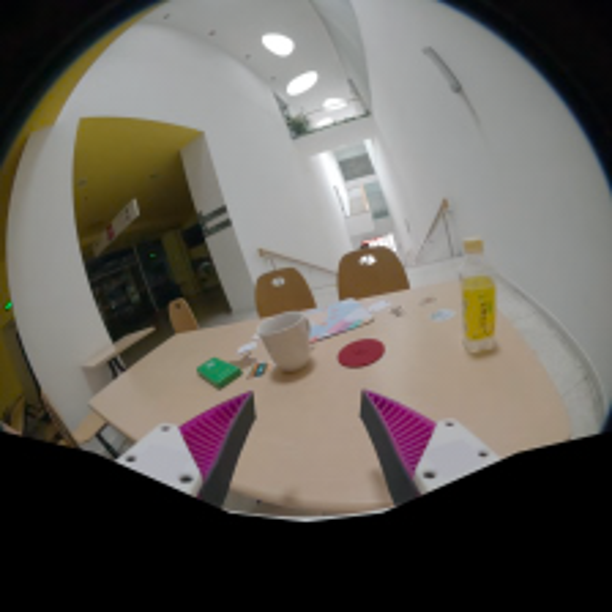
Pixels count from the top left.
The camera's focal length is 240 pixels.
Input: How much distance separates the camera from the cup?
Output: Approximately 0.42 meters.
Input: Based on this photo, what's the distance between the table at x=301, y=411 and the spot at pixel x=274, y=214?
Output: The distance is about 4.63 meters.
